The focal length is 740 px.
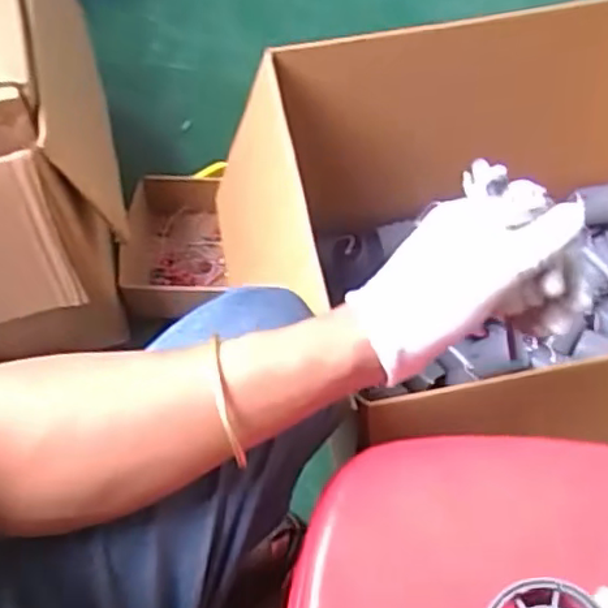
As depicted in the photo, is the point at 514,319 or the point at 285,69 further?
the point at 285,69

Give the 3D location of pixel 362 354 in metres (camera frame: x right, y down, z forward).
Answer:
(0.030, 0.026, 0.374)

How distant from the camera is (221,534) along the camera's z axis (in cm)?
43.1

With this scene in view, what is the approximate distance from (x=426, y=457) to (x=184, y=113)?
3.034 ft

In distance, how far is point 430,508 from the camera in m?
0.434

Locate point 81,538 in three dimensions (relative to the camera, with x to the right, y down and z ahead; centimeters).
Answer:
(-12.4, 13.0, 40.8)

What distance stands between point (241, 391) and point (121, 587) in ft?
0.445

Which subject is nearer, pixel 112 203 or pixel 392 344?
pixel 392 344

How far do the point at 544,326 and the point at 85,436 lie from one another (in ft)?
0.834

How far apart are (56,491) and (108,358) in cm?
7.4

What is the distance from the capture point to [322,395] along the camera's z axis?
0.393 meters

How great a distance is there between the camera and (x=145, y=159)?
1.320m

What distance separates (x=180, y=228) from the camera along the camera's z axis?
1.122 metres

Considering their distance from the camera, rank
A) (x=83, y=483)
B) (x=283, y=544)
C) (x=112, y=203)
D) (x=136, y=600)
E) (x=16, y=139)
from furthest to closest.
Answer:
1. (x=112, y=203)
2. (x=283, y=544)
3. (x=16, y=139)
4. (x=136, y=600)
5. (x=83, y=483)

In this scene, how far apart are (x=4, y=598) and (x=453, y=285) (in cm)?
29.2

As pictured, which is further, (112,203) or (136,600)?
(112,203)

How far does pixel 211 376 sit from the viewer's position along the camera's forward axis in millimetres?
388

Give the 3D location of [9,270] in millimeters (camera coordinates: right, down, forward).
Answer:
(-288, -31, 755)

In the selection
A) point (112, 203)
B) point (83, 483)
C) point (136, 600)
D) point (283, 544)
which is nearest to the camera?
point (83, 483)

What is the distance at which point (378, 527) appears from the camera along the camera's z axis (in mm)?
427

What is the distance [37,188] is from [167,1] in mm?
810

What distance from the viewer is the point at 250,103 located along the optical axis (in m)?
0.799

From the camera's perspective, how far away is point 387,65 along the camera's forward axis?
31.01 inches
